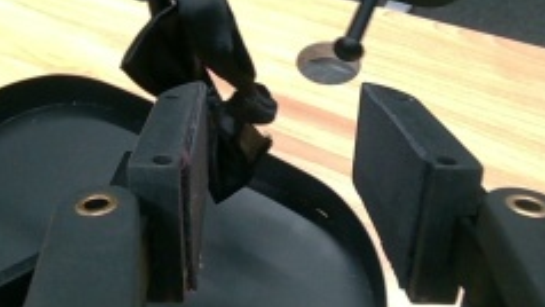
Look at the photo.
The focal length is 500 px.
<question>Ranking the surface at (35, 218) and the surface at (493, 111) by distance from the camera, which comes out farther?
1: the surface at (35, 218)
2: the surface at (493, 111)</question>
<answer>2</answer>
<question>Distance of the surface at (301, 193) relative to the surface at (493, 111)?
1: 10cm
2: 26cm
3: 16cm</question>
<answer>3</answer>
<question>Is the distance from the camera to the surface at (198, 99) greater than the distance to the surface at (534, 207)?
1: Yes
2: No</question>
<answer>1</answer>
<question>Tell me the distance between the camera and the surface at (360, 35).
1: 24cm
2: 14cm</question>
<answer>2</answer>
